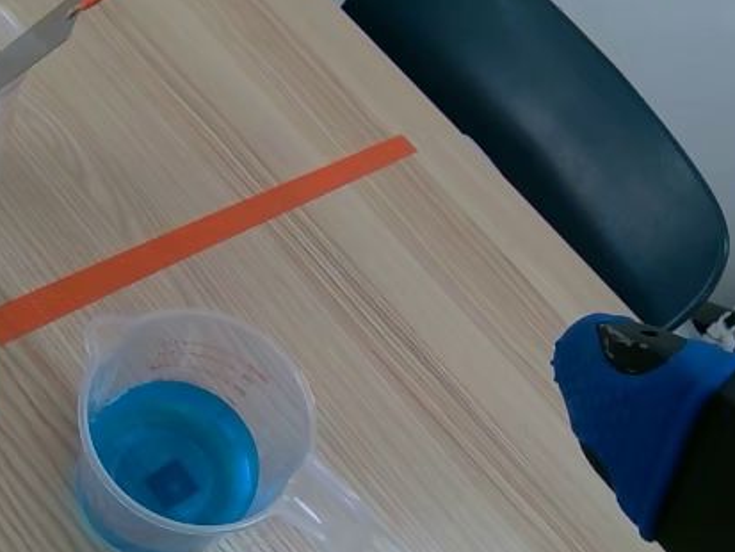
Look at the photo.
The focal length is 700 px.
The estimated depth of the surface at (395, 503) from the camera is 383 millimeters.
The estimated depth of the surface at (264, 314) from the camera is 416 millimeters.
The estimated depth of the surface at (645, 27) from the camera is 1339 millimeters.
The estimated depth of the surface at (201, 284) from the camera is 408 millimeters.
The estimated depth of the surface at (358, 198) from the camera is 511 millimeters.
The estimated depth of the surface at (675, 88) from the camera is 1410 millimeters.
